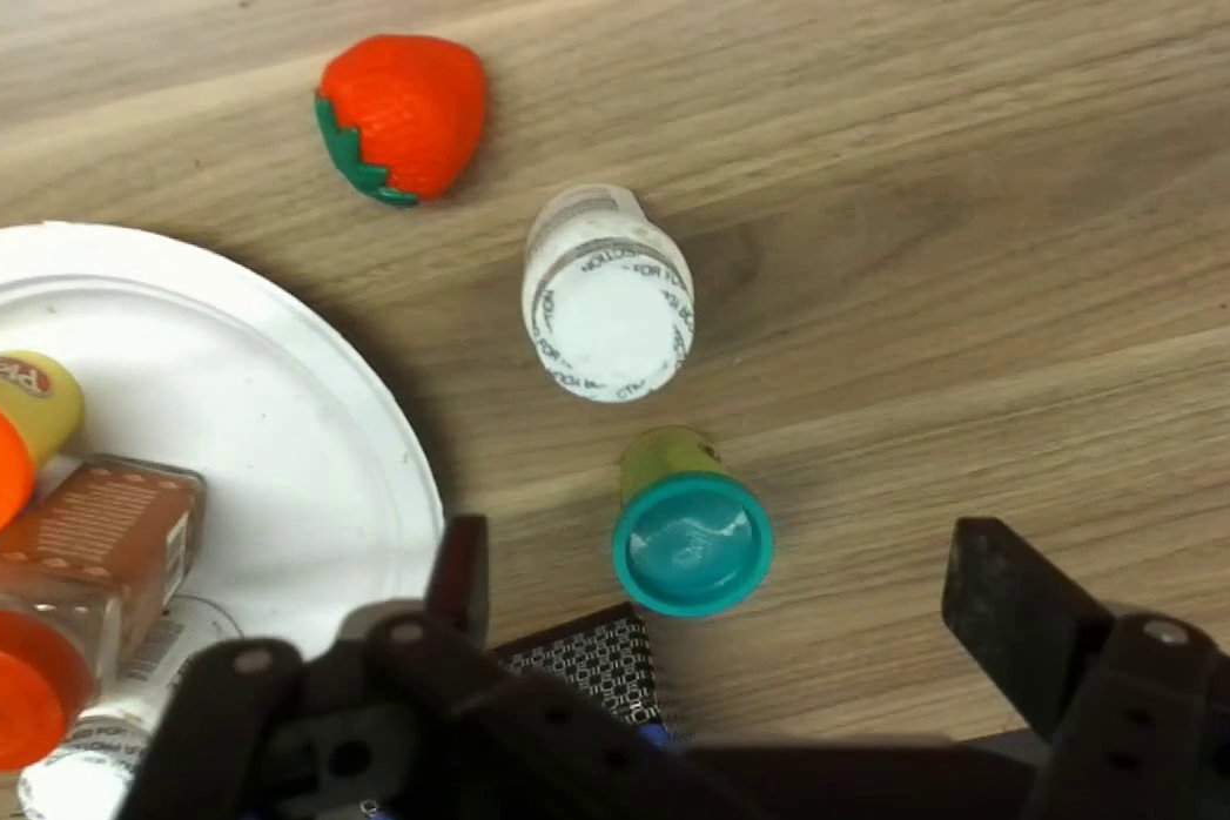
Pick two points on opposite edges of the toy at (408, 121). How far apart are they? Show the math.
Real size ≈ 4.6 cm
Opposite edges: (317, 121), (484, 121)
Size in pixels = 484 - 317 = 167 px
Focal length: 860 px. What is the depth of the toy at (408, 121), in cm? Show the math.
Distance from the camera = focal length × real size / size in pixels = 860 × 4.6 / 167 = 23.7 cm
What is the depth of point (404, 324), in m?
0.297
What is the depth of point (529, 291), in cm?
22.6
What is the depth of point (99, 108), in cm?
26.6
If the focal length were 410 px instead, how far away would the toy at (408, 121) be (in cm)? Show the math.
Distance from the camera = focal length × real size / size in pixels = 410 × 4.6 / 167 = 11.3 cm
